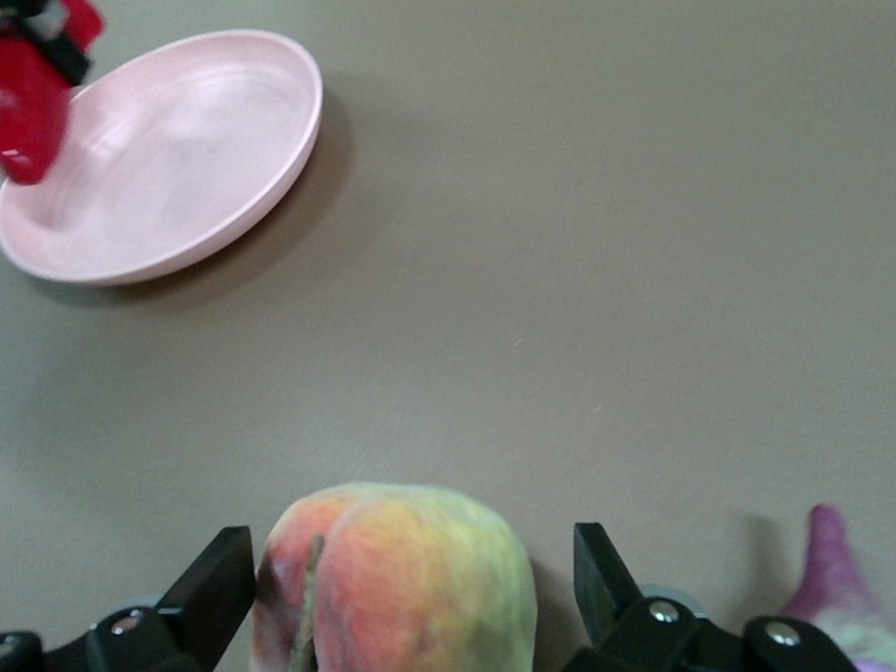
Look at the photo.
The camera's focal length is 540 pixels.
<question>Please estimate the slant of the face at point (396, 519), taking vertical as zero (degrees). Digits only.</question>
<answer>60</answer>
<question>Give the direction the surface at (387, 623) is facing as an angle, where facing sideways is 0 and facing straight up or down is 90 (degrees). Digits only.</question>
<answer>81</answer>
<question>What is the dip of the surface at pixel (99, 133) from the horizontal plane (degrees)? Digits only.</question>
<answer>40</answer>
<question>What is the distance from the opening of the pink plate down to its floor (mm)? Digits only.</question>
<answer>26</answer>
